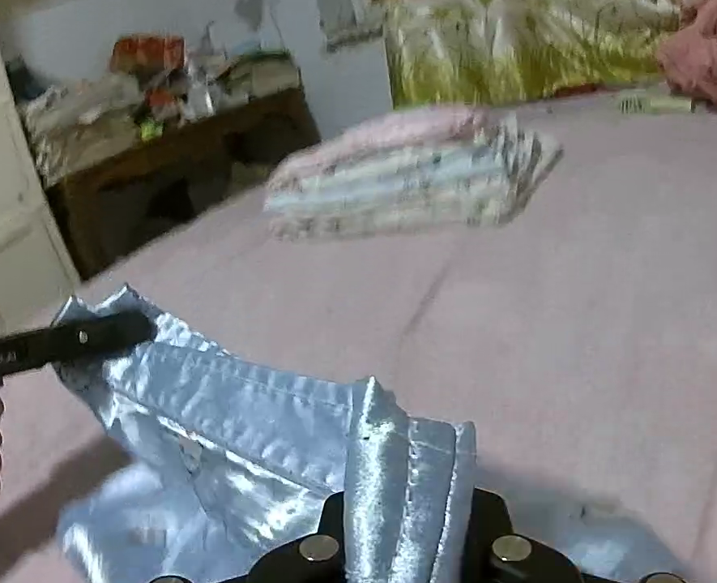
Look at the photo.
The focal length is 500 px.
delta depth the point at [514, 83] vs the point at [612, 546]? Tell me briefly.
Around 0.960 m, I think.
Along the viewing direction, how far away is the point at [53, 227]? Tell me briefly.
1.240 m or so.
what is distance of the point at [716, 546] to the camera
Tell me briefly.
Close to 0.136 m.
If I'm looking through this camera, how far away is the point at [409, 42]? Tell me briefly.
Maybe 1.209 m.
